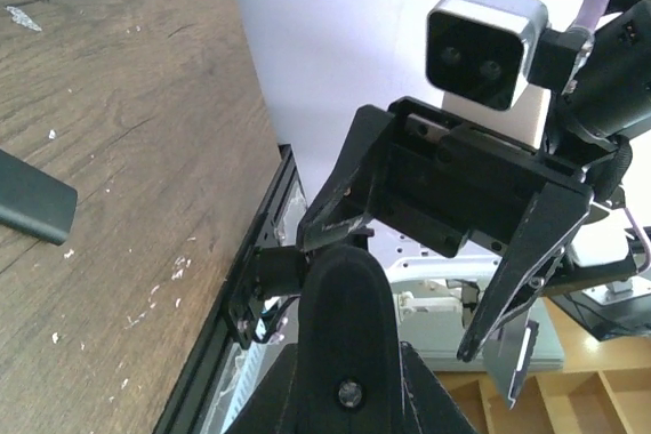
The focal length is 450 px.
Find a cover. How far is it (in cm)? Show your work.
Position in the image: (21, 193)
Edges: (7, 226), (30, 166)
Size in pixels = √((30 − 7)² + (226 − 166)²) = 64 px
Real size ≈ 3.7 cm
Distance = focal length × real size ÷ size in pixels = 450 × 3.7 ÷ 64 = 26.0 cm
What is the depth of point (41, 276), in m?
0.264
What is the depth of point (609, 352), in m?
3.612
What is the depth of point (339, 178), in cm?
20.1
